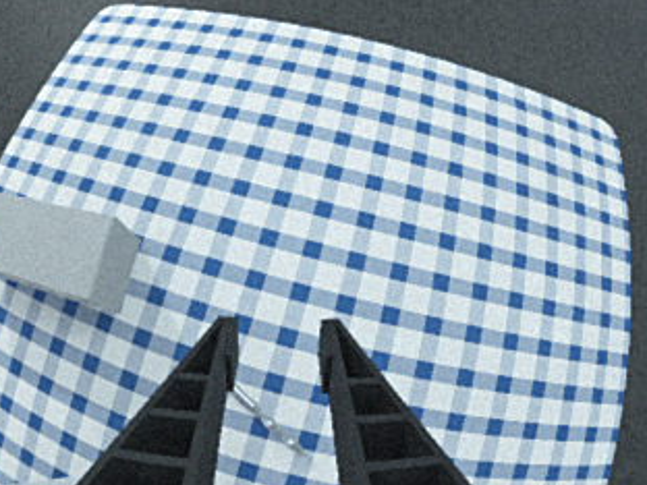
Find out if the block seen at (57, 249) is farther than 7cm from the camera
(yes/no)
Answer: yes
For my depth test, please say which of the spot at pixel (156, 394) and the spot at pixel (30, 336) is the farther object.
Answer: the spot at pixel (30, 336)
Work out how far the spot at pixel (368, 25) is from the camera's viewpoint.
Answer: 25.4cm
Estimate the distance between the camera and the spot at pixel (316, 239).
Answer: 19.9cm
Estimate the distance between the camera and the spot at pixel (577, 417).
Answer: 17.7cm
